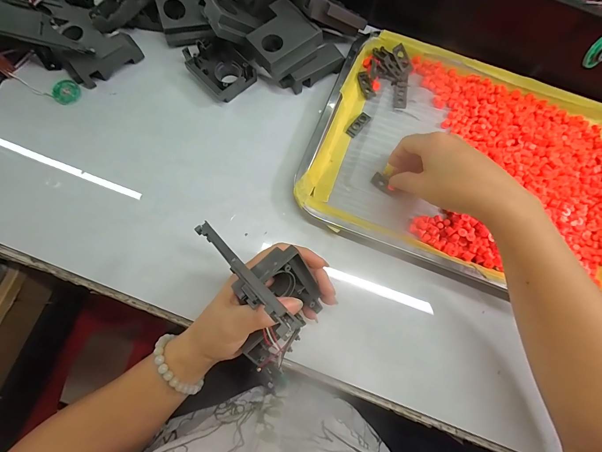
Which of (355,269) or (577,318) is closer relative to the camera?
(577,318)

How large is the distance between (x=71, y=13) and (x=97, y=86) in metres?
0.109

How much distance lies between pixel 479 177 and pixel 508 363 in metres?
0.194

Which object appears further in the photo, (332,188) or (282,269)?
(332,188)

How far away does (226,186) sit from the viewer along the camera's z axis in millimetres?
336

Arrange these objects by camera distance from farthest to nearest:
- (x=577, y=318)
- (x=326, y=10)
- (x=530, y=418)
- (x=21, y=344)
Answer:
(x=21, y=344) > (x=326, y=10) > (x=530, y=418) > (x=577, y=318)

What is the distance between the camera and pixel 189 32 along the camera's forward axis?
1.236 ft

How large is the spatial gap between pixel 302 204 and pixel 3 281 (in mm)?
371

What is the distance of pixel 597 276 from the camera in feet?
1.021

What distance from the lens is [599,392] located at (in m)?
0.200

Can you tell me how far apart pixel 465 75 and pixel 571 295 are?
11.23 inches

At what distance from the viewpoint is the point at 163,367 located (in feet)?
0.817

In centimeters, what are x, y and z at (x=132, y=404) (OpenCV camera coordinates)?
(-13.8, 14.7, 24.7)

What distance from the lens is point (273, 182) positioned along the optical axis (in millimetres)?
337

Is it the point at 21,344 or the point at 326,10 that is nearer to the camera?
the point at 326,10

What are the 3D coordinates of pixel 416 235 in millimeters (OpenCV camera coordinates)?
(122, 10, 320)

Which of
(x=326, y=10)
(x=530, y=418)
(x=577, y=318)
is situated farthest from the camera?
(x=326, y=10)

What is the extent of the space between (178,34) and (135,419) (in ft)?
1.365

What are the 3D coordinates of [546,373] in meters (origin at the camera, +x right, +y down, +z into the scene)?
(0.189, 0.113, 0.232)

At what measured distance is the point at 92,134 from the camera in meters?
0.361

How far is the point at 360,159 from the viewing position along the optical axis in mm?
348

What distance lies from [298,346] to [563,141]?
0.375 m

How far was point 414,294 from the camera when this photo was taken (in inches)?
12.44
